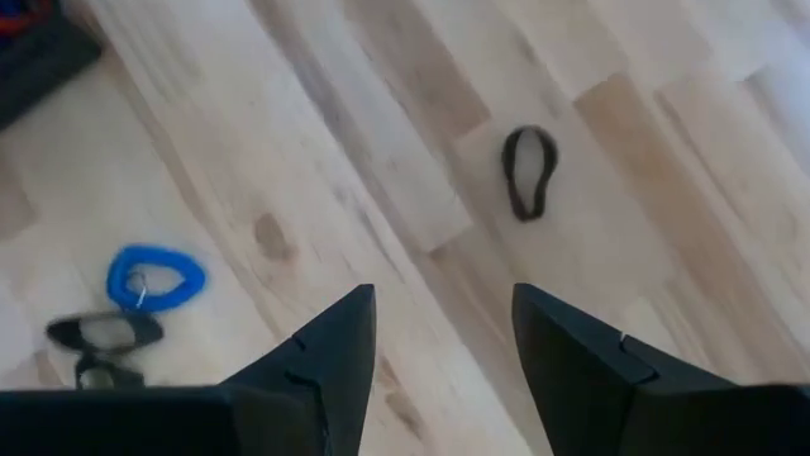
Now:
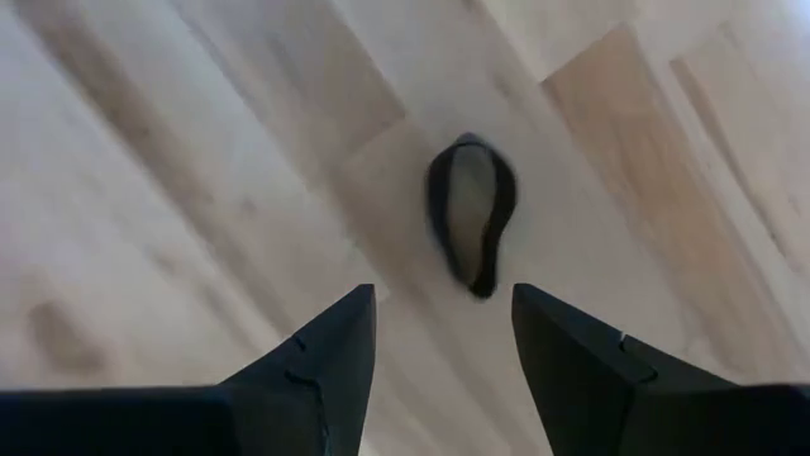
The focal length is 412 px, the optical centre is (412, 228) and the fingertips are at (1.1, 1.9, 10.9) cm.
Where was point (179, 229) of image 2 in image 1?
[350, 174]
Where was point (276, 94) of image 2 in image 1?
[416, 102]
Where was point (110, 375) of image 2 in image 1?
[298, 264]
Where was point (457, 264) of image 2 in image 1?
[518, 201]
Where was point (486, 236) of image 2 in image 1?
[538, 186]
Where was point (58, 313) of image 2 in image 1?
[275, 221]
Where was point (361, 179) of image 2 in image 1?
[462, 154]
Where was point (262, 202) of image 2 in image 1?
[401, 162]
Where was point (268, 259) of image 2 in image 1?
[402, 196]
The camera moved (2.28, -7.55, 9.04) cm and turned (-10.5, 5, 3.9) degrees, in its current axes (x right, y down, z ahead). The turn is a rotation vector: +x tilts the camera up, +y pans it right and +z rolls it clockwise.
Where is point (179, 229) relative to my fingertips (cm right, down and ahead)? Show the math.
Same point in image 1: (350, 174)
Lens distortion: small
Without the rotation = (350, 174) rotated by (10.5, -5, -3.9) degrees = (303, 99)
Disparity in y = 99 - 229 = -130 px
Pixels from centre = 99 - 228 = -129 px
Depth = (focal length * move down - pixels from centre * move ahead) / disparity = (412 * (-7.55) - (-129) * 9.04) / (-130) = (-3110.6 - (-1166.16)) / (-130) = -1944.44 / (-130) = 15.0 cm
Right of the camera = (x - centre x) * depth / focal length = (179 - 412) * 15.0 / 412 = -8.5 cm
Down from the camera = (y - centre y) * depth / focal length = (229 - 228) * 15.0 / 412 = 0.0 cm
From the fingertips = (right, down, depth) - fingertips = (-8.5, 0.0, 15.0) - (1.1, 1.9, 10.9) = (-9.6, -1.9, 4.1) cm
Would closing now pinch that exact spot? no
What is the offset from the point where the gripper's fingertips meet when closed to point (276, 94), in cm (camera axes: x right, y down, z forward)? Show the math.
Same point in image 1: (416, 102)
Lens distortion: small
Without the rotation = (416, 102) rotated by (10.5, -5, -3.9) degrees = (367, 14)
Disparity in x = 367 - 276 = 91 px
Pixels from centre = 367 - 412 = -45 px
Depth = (focal length * move right - pixels from centre * move ahead) / disparity = (412 * 2.28 - (-45) * 9.04) / 91 = (939.36 - (-406.8)) / 91 = 1346.16 / 91 = 14.8 cm
Right of the camera = (x - centre x) * depth / focal length = (276 - 412) * 14.8 / 412 = -4.9 cm
Down from the camera = (y - centre y) * depth / focal length = (94 - 228) * 14.8 / 412 = -4.8 cm
From the fingertips = (right, down, depth) - fingertips = (-4.9, -4.8, 14.8) - (1.1, 1.9, 10.9) = (-6.0, -6.7, 3.9) cm
Would closing now pinch that exact spot? no
